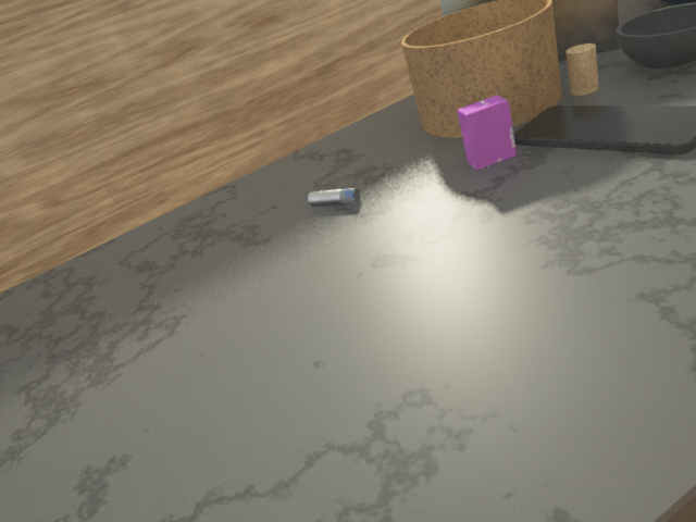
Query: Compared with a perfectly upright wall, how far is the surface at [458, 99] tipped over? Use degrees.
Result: 1 deg.
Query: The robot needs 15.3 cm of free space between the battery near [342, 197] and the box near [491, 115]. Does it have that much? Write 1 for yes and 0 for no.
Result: 0
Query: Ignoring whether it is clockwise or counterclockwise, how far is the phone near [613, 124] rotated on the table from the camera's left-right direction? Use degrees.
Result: 46 deg.
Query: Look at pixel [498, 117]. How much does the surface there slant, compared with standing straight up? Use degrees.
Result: 0 deg.
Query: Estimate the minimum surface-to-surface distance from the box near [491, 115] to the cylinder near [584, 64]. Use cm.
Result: 12.7 cm.
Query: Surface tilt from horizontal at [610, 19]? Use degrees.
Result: 90 deg.
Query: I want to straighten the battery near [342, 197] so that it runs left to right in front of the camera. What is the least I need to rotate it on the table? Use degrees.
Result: 24 deg.
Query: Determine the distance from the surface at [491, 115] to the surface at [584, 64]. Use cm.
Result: 15.7 cm.
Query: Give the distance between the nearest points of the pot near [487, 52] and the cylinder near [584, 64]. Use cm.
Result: 0.8 cm.
